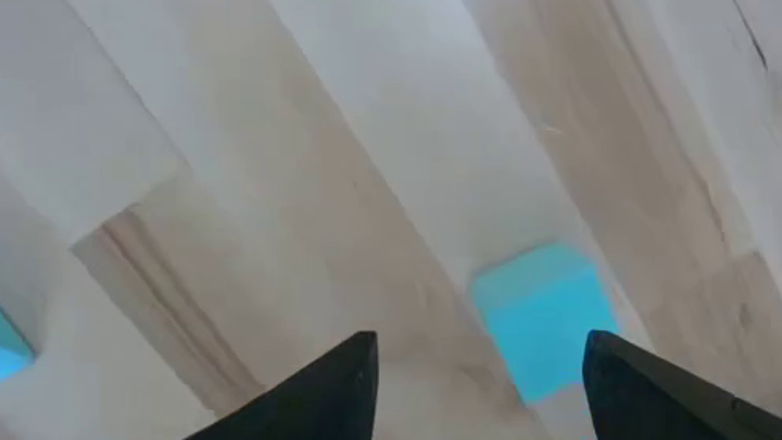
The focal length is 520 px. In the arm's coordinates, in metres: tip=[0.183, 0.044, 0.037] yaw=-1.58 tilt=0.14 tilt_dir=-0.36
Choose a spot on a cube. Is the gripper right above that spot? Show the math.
Cube: at (541, 318)
Going straight down, the gripper lands at: (464, 294)
Gap right in the image ≈ 0.019 m
Gap up in the image ≈ -0.002 m
Image right, in the arm's axes = (cos(yaw), sin(yaw)) = (cos(-1.58), sin(-1.58)) = (-0.009, -1.000)
Image up, in the arm's axes = (-sin(yaw), cos(yaw)) = (1.000, -0.009)
Move = gap right × image right + gap up × image up = 0.019 × (-0.009, -1.000) + (-0.002) × (1.000, -0.009) = (-0.002, -0.019) m
Target = tip + move = (0.183, 0.044) + (-0.002, -0.019) = (0.181, 0.025) m
Length of the move = √((-0.002)² + (-0.019)²) = 0.019 m
Lined up (within 0.02 m)? 0.019 < 0.02, so yes
